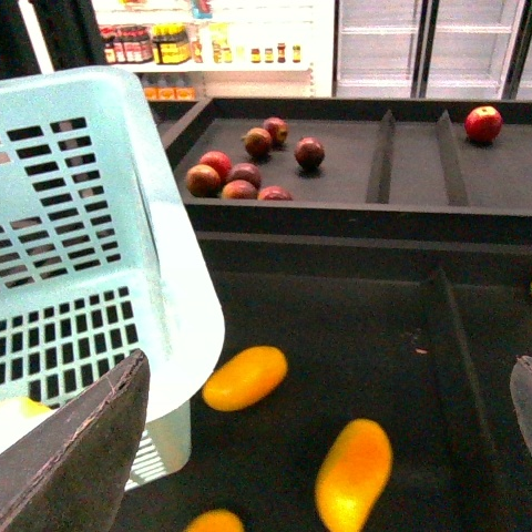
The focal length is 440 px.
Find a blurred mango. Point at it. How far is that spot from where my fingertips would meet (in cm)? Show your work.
Where the fingertips would meet: pixel (328, 370), depth ≈ 10.0 cm
Blurred mango: pixel (354, 472), depth ≈ 44.7 cm
Ahead = object depth - fingertip depth = 44.7 - 10.0 = 34.7 cm
Right of the fingertips ≈ 5.3 cm
Down from the fingertips ≈ 18.2 cm
Straight-line distance = √(ahead² + right² + down²) = √(34.7² + 5.3² + 18.2²) = 39.5 cm
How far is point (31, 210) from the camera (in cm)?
36.6
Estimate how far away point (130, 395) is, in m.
0.088
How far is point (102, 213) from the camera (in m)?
0.391
